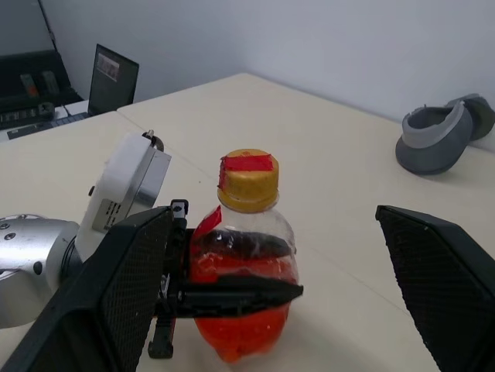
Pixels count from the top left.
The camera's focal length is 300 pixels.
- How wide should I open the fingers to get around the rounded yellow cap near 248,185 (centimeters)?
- Roughly 2.9 cm
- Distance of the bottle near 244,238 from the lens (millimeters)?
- Roughly 167 mm
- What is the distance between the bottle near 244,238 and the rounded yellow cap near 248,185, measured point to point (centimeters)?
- Roughly 3.6 cm
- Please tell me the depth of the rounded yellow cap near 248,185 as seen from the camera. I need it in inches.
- Roughly 5.8 in
